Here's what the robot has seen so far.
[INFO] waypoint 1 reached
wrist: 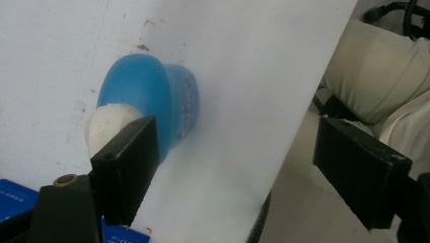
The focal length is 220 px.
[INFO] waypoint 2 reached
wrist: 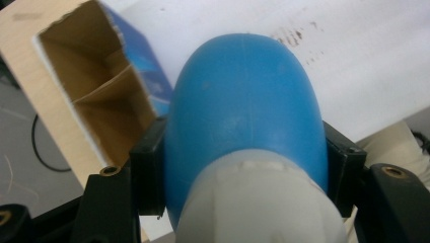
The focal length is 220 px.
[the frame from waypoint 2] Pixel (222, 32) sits 43cm from the camera.
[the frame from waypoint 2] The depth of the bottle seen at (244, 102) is 7cm.
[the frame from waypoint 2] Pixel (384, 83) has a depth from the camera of 41cm.
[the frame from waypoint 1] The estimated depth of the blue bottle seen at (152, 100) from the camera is 14cm.
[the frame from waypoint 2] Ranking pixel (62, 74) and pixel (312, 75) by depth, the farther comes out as pixel (312, 75).
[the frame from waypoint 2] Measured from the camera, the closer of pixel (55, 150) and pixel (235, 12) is pixel (235, 12).
